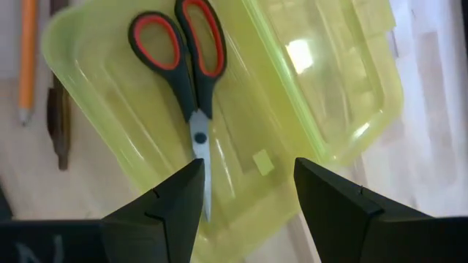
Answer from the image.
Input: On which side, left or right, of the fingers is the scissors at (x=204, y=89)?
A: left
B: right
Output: A
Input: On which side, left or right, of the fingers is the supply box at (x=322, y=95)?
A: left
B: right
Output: B
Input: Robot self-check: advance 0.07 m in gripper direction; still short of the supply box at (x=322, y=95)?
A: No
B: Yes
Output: B
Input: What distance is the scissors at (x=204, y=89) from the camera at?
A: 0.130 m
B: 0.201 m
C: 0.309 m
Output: B
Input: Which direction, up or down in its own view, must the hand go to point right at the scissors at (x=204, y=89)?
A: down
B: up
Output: B
